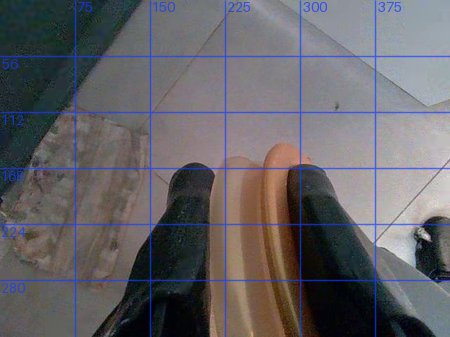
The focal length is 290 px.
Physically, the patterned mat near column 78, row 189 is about 40.9cm in length.
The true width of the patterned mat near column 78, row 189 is 28.4cm.
